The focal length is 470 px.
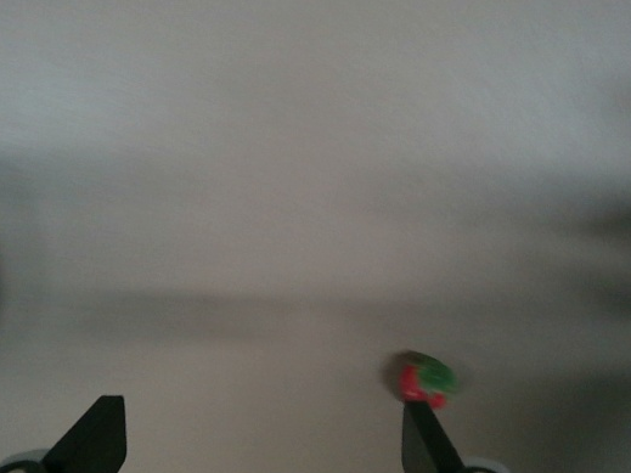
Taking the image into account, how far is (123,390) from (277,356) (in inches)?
4.06

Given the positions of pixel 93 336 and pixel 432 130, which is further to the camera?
pixel 93 336

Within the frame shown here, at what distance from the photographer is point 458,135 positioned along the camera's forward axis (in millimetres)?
268

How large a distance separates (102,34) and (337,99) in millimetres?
134

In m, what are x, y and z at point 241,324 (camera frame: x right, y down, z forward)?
(-0.046, 0.054, 0.287)

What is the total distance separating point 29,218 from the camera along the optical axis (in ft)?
0.894

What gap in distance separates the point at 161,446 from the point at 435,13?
31.1 cm

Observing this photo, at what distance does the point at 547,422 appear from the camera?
0.303 m

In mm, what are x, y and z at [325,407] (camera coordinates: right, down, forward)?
(6, 110, 299)

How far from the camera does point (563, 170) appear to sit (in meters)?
0.272

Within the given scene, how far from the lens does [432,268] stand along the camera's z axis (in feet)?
0.926

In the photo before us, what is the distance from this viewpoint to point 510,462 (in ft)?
1.009

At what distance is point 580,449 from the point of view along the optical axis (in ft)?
1.005

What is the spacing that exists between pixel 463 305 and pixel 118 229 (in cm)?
21.2

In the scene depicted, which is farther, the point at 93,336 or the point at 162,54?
the point at 93,336

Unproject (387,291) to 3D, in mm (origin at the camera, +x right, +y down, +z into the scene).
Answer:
(43, 33, 285)

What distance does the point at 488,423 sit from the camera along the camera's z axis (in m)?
0.302

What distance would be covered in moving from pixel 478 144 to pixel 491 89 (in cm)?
3.0

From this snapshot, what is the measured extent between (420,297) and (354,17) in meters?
0.162

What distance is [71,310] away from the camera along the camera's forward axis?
28.4cm

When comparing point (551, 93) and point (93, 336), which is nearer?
point (551, 93)
